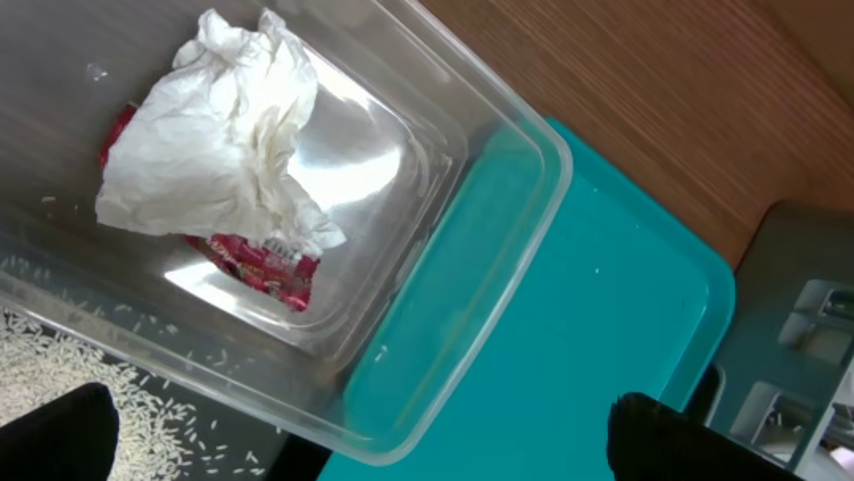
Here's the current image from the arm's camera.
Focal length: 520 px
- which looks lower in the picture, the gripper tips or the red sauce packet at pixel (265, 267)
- The gripper tips are lower in the picture.
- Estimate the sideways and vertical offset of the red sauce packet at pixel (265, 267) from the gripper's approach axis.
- Move the gripper 5.3 centimetres to the left and 6.5 centimetres down.
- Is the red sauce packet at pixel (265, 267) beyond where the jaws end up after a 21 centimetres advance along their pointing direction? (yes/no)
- no
